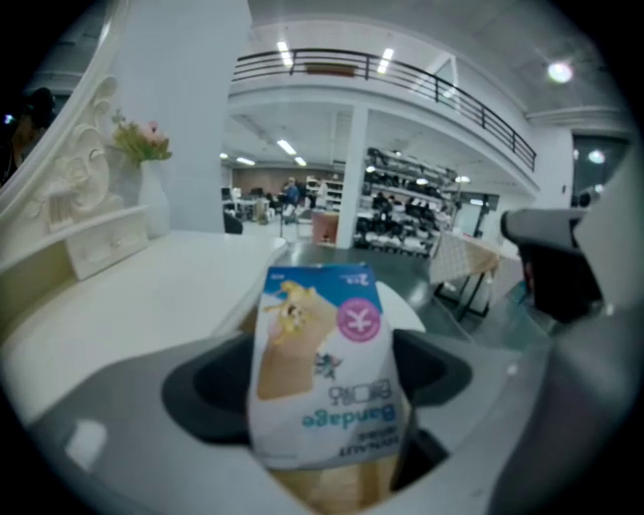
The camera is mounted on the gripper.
- Estimate, in the real 3D scene, the distance from the point at <428, 225> to the point at <301, 359>. A rough figure will do.
- 317 centimetres
- Where along the depth axis is the point at <392, 146>, counting from the camera? A rough figure will do.
- 308 centimetres
- Depth estimate for the point at <301, 359>, please. A rough figure will do.
- 8 centimetres
- What's the camera depth reading for the point at <252, 274>? A rough figure will do.
- 21 centimetres
- How far back from the lens is the point at <365, 207>? A rough figure will do.
- 236 centimetres
- The point at <253, 173> — depth? A rough figure will do.
- 440 centimetres
- depth of the point at <428, 225>
A rough figure will do.
- 246 centimetres
- Q: distance between the point at <282, 390> and the point at <392, 146>? A rough figure will do.
- 454 centimetres
